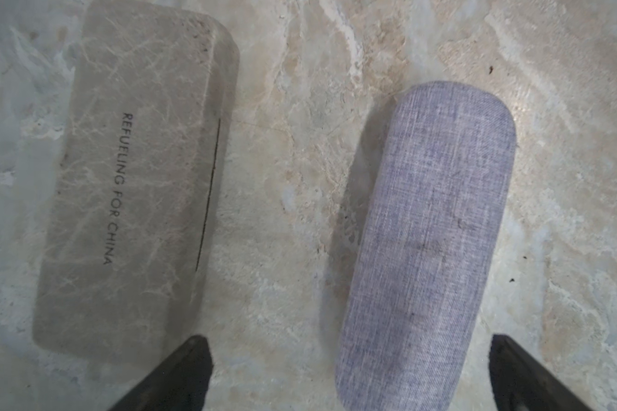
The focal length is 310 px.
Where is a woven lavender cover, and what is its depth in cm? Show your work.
Location: (448, 156)
Opposite edges: (361, 242), (487, 273)
Apparent span = √((487 − 361)² + (273 − 242)²) = 130 px
Real span ≈ 5.7 cm
Depth = focal length × real span / apparent span = 310 × 5.7 / 130 = 13.6 cm
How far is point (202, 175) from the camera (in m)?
0.150
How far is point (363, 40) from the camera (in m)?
0.174
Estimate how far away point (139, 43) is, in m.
0.143
